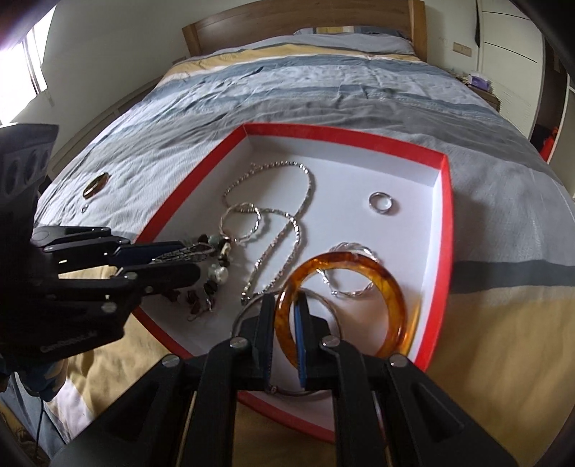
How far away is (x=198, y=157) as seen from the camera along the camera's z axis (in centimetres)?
27.4

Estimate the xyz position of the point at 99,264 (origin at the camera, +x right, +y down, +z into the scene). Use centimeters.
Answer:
(-13.2, 1.6, 11.6)

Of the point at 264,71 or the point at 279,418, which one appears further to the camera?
the point at 264,71

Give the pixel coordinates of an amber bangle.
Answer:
(393, 287)

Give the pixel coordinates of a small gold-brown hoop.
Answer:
[96, 185]

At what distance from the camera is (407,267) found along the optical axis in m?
0.13

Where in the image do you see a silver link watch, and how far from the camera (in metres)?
[187,254], 0.147 metres

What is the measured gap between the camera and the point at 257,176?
8.38 inches

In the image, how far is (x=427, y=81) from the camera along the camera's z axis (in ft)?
1.40

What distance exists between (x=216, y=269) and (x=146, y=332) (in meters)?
0.08

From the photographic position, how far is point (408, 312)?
0.12 m

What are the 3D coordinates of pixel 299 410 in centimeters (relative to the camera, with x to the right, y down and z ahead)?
(0.8, 9.5, 9.7)

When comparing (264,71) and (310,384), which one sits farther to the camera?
(264,71)

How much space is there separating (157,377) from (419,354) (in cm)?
11.2

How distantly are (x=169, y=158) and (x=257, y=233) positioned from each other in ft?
0.78

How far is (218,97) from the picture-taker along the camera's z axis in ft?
1.56

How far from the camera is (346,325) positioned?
0.403ft

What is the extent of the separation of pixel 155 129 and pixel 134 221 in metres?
0.34

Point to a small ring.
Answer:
(380, 202)

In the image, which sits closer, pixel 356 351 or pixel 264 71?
pixel 356 351

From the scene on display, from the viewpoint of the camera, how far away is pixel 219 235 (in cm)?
18.0

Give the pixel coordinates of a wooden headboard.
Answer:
(298, 15)

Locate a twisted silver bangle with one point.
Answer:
[354,274]
